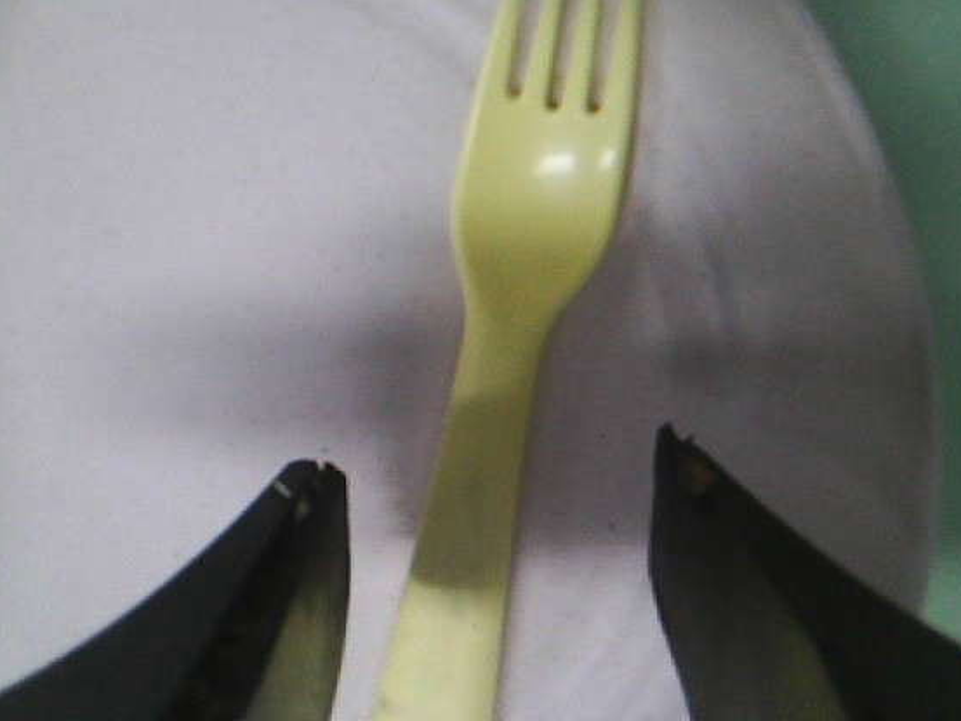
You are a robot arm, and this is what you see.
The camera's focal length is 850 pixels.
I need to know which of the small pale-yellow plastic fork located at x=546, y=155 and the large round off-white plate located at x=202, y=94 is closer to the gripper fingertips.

the small pale-yellow plastic fork

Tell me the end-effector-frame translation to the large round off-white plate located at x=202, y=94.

4.8 cm to the left, 5.1 cm up, 4.2 cm forward

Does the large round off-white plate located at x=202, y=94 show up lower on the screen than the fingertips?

no

